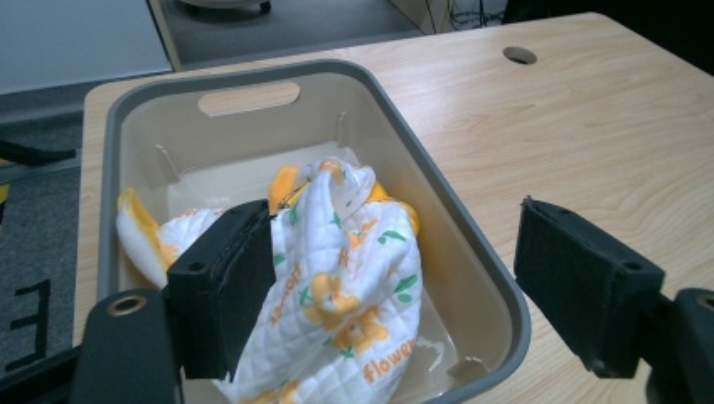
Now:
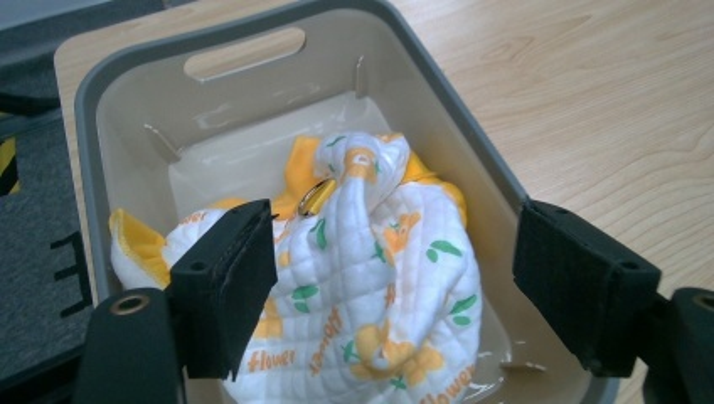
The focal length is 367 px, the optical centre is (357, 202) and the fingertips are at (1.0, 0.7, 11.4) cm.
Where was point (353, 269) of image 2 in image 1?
[315, 230]
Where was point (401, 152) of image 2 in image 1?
[367, 175]
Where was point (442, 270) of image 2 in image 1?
[388, 248]
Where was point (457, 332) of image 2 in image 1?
[400, 309]
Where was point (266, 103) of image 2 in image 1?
[261, 142]
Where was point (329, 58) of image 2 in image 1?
[317, 110]
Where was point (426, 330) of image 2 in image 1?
[371, 292]
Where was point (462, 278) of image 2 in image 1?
[405, 258]
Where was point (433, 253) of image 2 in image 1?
[383, 239]
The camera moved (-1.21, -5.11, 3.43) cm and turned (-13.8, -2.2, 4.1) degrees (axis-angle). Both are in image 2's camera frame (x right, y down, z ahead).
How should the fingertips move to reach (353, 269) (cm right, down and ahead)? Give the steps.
Match in image 1: (315, 230)
Lens distortion: small
Corrected for the turn = (315, 230) rotated by (13.8, 2.2, -4.1) degrees = (328, 144)
Shift in y = 144 - 269 = -125 px
Pixels from centre = 144 - 202 = -58 px
Depth = (focal length · move down - pixels from centre · move ahead) / shift = (367 · (-5.11) - (-58) · 3.43) / (-125) = (-1875.37 - (-198.94)) / (-125) = -1676.43 / (-125) = 13.4 cm
Right of the camera = (x - centre x) · depth / focal length = (353 - 357) · 13.4 / 367 = -0.1 cm
Down from the camera = (y - centre y) · depth / focal length = (269 - 202) · 13.4 / 367 = 2.4 cm
From the fingertips = (right, down, depth) - fingertips = (-0.1, 2.4, 13.4) - (1.0, 0.7, 11.4) = (-1.1, 1.7, 2.0) cm
Between the fingers? no
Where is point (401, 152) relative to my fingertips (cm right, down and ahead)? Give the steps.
Match in image 1: (367, 175)
Lens distortion: small
Corrected for the turn = (367, 175) rotated by (13.8, 2.2, -4.1) degrees = (377, 81)
Shift in y = 81 - 152 = -71 px
Pixels from centre = 81 - 202 = -121 px
Depth = (focal length · move down - pixels from centre · move ahead) / shift = (367 · (-5.11) - (-121) · 3.43) / (-71) = (-1875.37 - (-415.03)) / (-71) = -1460.34 / (-71) = 20.6 cm
Right of the camera = (x - centre x) · depth / focal length = (401 - 357) · 20.6 / 367 = 2.5 cm
Down from the camera = (y - centre y) · depth / focal length = (152 - 202) · 20.6 / 367 = -2.8 cm
From the fingertips = (right, down, depth) - fingertips = (2.5, -2.8, 20.6) - (1.0, 0.7, 11.4) = (1.5, -3.5, 9.2) cm
Between the fingers? no
